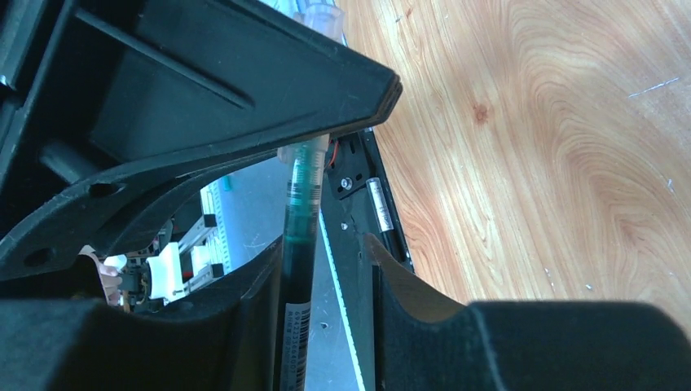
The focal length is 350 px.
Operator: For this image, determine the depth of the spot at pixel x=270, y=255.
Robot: 11.2 centimeters
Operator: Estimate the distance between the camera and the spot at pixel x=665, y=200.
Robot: 19.3 centimeters
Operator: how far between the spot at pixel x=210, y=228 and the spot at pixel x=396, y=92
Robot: 74.6 centimeters
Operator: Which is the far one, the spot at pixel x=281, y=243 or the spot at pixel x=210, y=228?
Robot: the spot at pixel x=210, y=228
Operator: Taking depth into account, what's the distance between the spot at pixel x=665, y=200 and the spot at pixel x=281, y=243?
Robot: 21.3 centimeters
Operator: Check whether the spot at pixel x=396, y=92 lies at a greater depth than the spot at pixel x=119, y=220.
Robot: nope
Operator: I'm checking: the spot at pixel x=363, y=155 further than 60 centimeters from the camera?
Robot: nope
